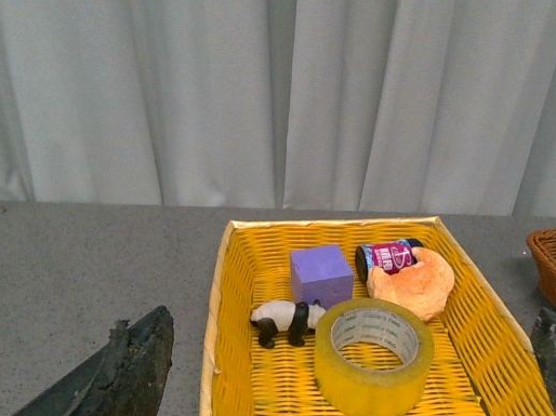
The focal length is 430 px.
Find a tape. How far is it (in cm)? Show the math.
Location: (368, 393)
Edges: (315, 355), (431, 363)
Span in pixels = √((431 − 315)² + (363 − 355)²) = 116 px
Actual span ≈ 10.2 cm
Distance = focal length × actual span ÷ span in pixels = 430 × 10.2 ÷ 116 = 37.8 cm
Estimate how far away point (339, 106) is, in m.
0.620
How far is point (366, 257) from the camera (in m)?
0.517
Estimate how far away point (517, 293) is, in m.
0.555
